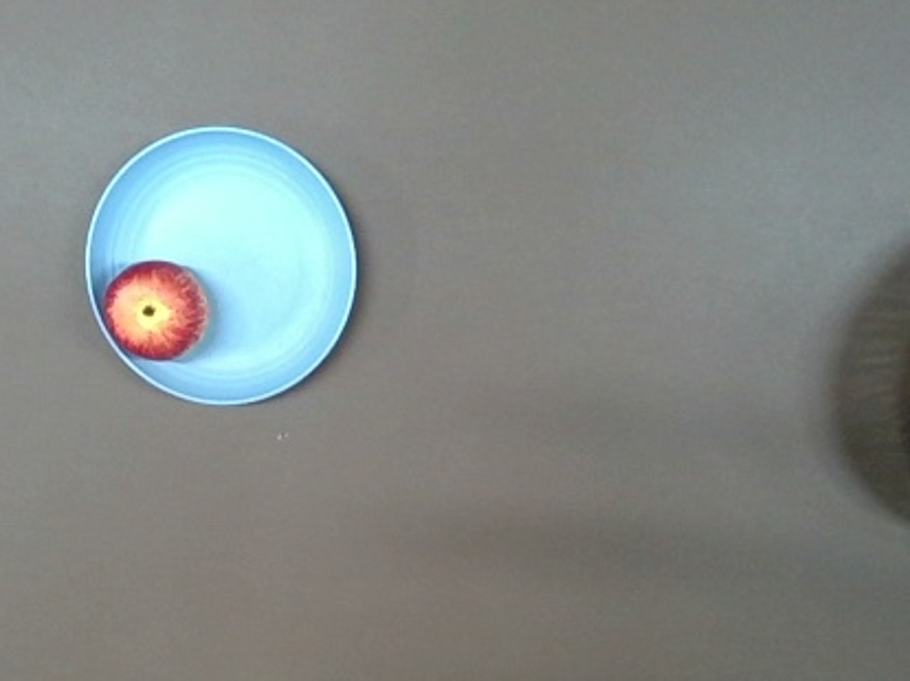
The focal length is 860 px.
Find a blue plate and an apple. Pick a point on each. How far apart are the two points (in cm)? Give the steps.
Blue plate: at (225, 203), depth ≈ 62.5 cm
Apple: at (157, 302), depth ≈ 58.7 cm
Difference in the image plane ≈ 9.0 cm
Depth difference = 62.5 - 58.7 = 3.8 cm
Distance = √(difference in the image plane² + depth difference²) = √(9.0² + 3.8²) = 9.8 cm
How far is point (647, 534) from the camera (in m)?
0.673
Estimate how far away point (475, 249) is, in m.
0.631
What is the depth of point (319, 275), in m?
0.629
